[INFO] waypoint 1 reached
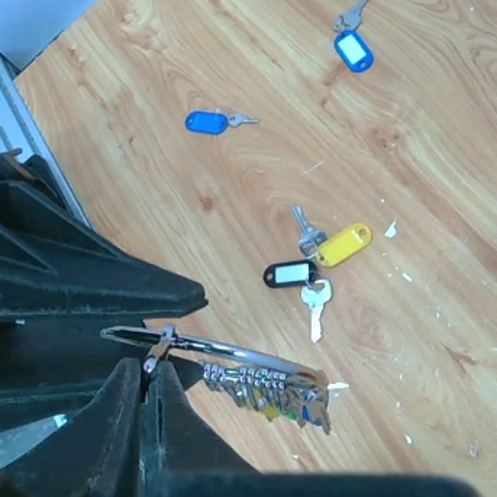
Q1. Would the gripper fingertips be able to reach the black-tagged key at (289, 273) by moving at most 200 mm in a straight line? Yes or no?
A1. No.

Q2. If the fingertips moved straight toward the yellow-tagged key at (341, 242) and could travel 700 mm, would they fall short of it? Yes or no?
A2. No.

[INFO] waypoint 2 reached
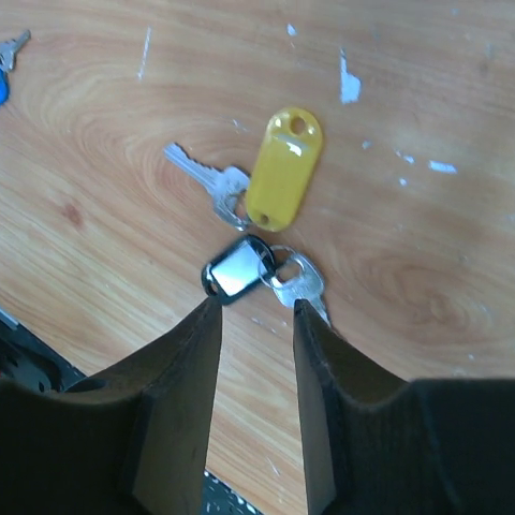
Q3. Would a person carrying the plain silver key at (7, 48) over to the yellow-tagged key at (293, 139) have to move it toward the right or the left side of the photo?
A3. right

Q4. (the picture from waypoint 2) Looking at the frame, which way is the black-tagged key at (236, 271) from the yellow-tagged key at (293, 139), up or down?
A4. down

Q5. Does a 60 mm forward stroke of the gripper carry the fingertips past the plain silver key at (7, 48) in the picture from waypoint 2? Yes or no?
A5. No.

